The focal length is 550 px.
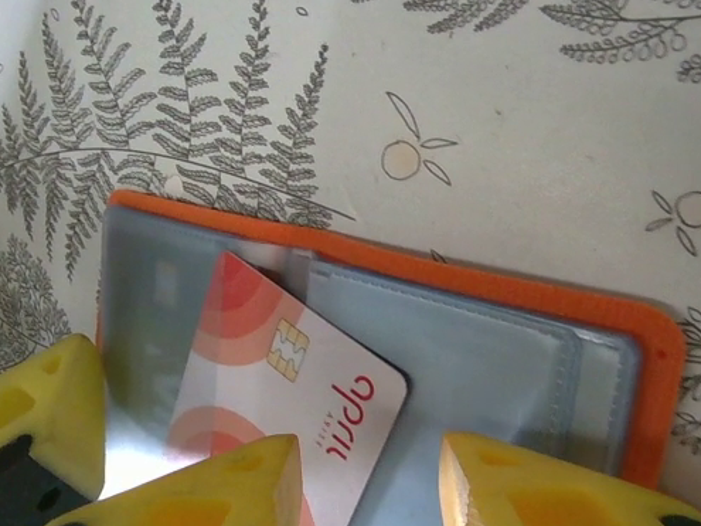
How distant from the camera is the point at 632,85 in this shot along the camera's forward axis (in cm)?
8.6

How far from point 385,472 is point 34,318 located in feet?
0.475

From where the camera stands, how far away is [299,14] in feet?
0.392

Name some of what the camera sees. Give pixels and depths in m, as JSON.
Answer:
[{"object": "fern-printed tabletop", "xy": [544, 95], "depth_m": 0.093}, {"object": "orange-edged card holder", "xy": [530, 299], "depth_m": 0.097}]

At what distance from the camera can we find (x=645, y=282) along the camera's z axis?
0.088 meters

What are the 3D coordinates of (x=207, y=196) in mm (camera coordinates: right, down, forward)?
(-36, -17, 141)

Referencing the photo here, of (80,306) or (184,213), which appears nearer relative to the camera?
(184,213)

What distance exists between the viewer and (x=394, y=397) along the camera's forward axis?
11.1cm

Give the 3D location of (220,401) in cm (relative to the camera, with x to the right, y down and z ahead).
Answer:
(-3.2, 3.4, 13.8)

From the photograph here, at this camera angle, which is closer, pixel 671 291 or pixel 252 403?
pixel 671 291

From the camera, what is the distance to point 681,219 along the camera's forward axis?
0.084 meters

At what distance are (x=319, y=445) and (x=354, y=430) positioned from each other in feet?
0.036

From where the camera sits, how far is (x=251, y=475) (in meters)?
0.076

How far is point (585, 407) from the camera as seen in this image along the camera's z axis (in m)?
0.092

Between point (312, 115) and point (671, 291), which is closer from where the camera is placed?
point (671, 291)

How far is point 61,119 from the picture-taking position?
0.173 metres

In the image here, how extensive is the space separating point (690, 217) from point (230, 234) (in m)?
0.095

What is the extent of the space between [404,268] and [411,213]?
0.011m
